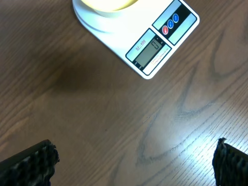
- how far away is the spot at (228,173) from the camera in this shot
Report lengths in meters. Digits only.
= 0.081
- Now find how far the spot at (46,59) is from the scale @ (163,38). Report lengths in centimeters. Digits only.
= 22.4
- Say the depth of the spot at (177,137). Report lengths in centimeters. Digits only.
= 30.2
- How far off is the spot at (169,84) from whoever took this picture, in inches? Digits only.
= 12.1
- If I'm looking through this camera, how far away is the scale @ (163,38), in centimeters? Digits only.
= 29.5
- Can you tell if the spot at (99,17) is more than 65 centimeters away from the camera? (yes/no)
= No.
